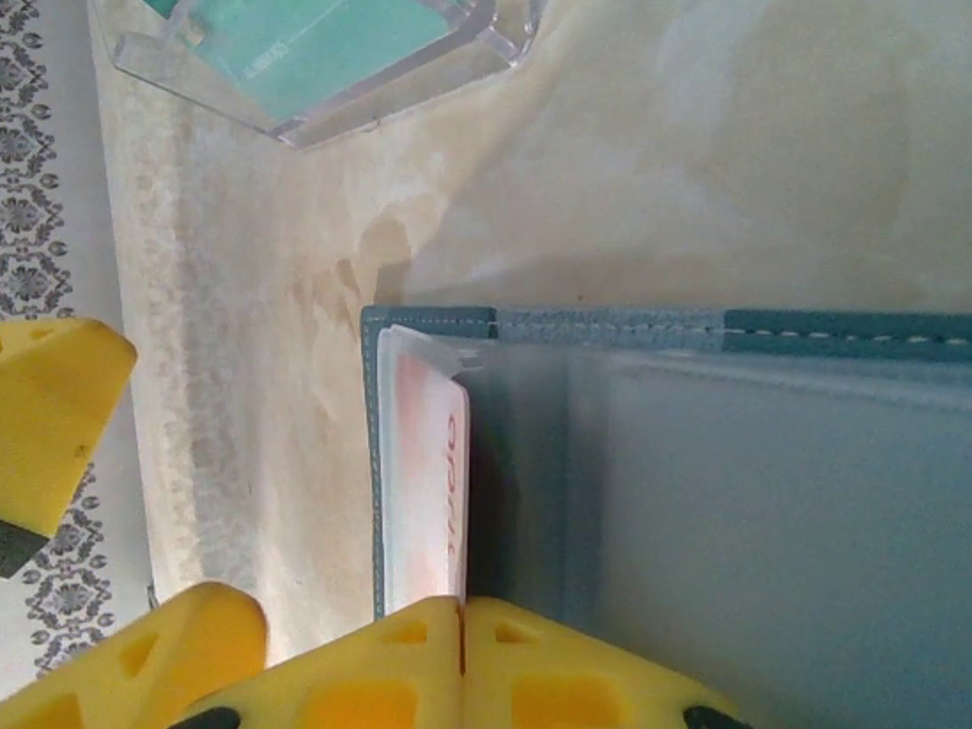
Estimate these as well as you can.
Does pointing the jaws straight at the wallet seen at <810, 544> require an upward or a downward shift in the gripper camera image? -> Up
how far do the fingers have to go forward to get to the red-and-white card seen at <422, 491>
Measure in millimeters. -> Around 38 millimeters
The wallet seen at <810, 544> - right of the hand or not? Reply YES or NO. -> YES
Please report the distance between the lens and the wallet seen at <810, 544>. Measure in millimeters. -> Around 71 millimeters
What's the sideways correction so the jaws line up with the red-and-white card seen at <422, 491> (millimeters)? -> 7 millimeters to the left
